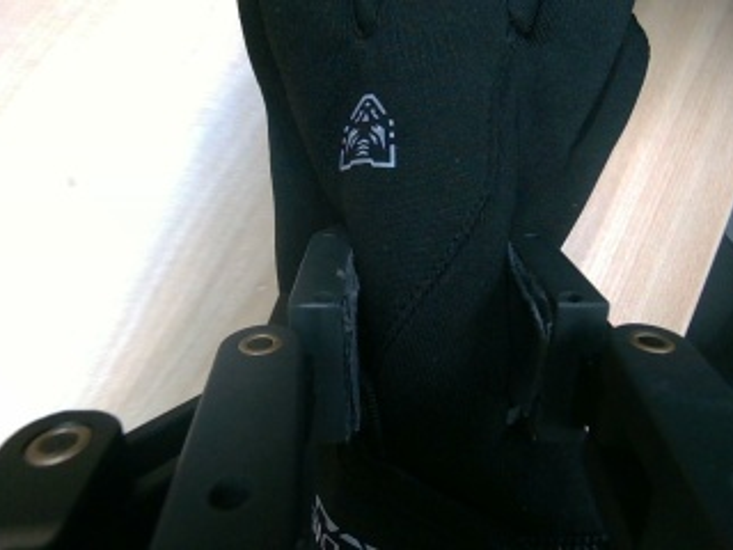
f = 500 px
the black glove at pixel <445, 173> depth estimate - 91 millimetres
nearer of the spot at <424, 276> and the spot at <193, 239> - The spot at <424, 276>
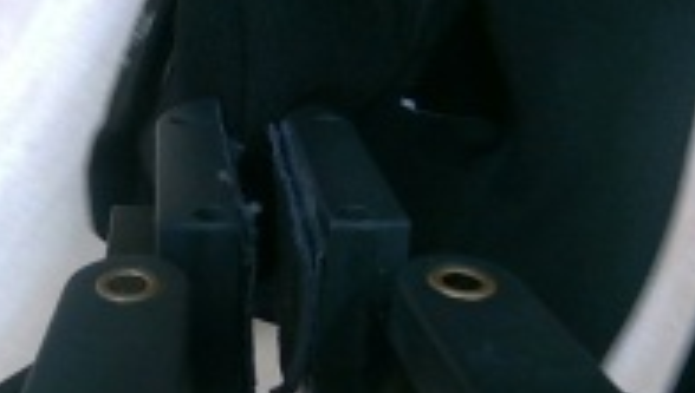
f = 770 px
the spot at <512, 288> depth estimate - 81 millimetres
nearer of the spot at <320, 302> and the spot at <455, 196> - The spot at <320, 302>
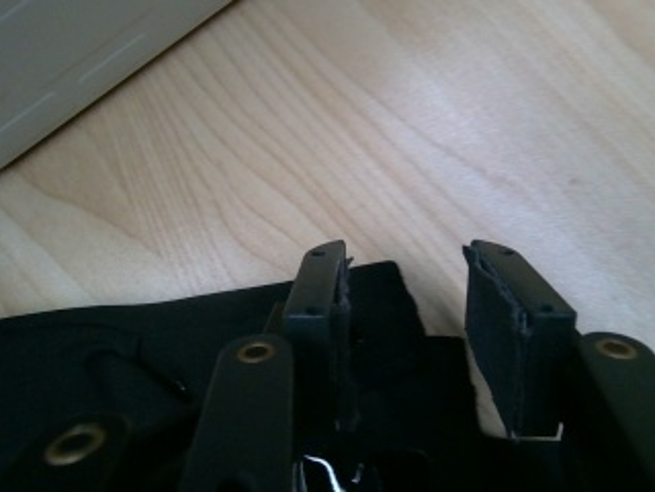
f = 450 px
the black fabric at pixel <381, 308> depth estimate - 102 millimetres
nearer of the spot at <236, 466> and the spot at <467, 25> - The spot at <236, 466>
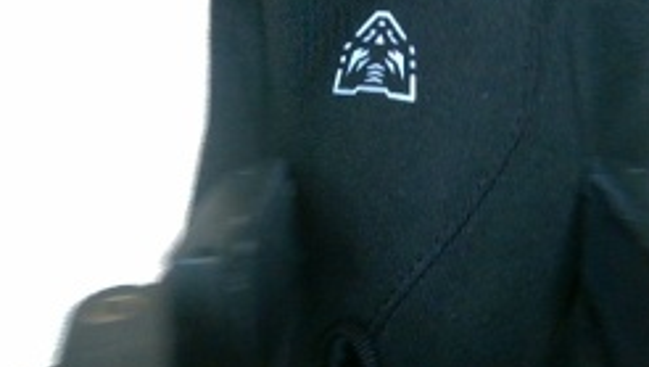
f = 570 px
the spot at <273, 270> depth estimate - 87 millimetres
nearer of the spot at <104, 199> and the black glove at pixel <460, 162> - The black glove at pixel <460, 162>
